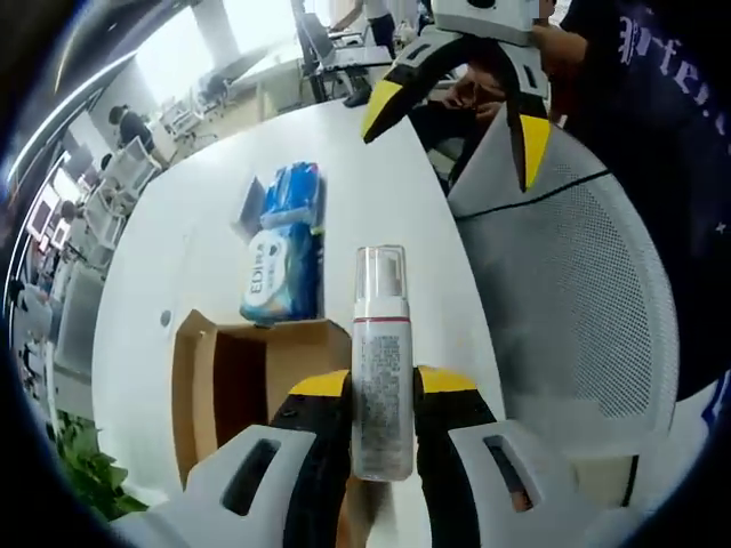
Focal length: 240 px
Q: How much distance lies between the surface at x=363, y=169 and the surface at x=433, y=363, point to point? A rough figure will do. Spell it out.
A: Thirty-eight centimetres
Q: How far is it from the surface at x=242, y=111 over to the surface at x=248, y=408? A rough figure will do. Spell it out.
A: Four hundred four centimetres
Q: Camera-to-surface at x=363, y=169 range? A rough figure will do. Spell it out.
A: Forty-seven centimetres
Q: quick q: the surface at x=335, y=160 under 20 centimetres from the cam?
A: No
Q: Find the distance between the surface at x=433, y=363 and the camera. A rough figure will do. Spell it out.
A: Twenty-eight centimetres
